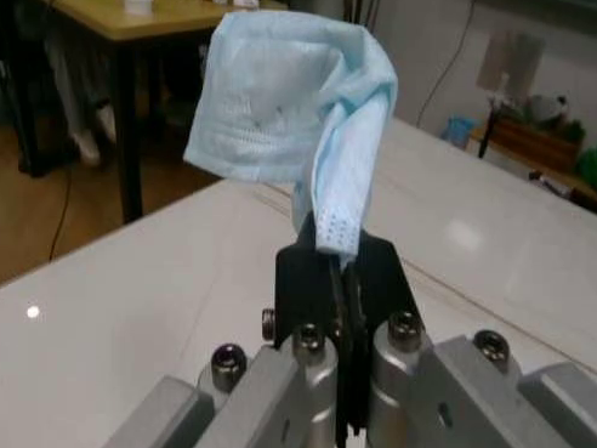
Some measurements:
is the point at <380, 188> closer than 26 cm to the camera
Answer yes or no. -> No.
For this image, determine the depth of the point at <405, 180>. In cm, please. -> 62.7 cm.
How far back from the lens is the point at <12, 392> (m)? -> 0.291 m.
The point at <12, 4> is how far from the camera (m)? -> 1.608 m.
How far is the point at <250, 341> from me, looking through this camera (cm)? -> 35.9 cm.
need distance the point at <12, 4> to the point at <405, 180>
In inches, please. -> 71.0 in.
